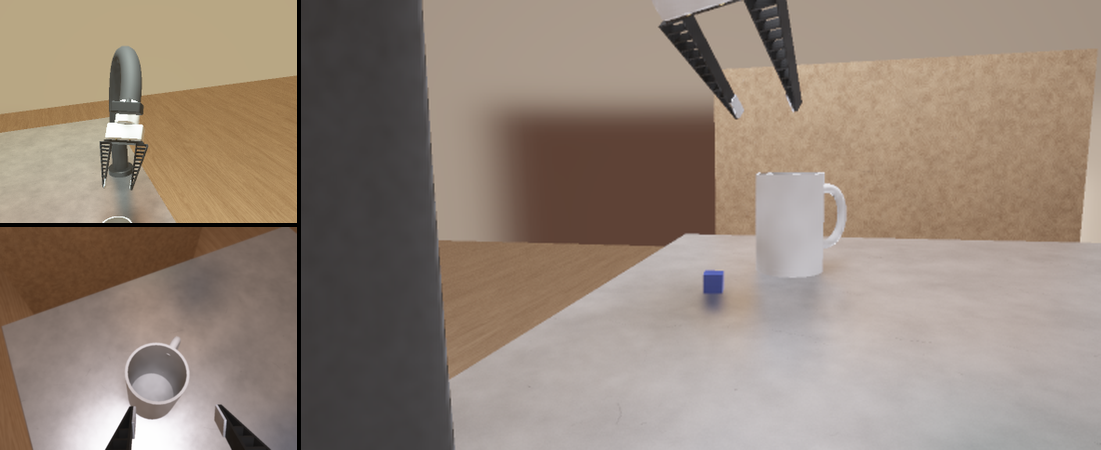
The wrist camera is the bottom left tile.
farther target (the mug @ x=156, y=378, the spot at pixel x=193, y=300): the spot at pixel x=193, y=300
the spot at pixel x=181, y=269 distance to camera: 46.5 centimetres
sensor-to-spot at pixel x=26, y=376 distance: 34.2 centimetres
distance from camera to the spot at pixel x=142, y=383: 34.2 centimetres
the spot at pixel x=24, y=353 distance to camera: 35.9 centimetres
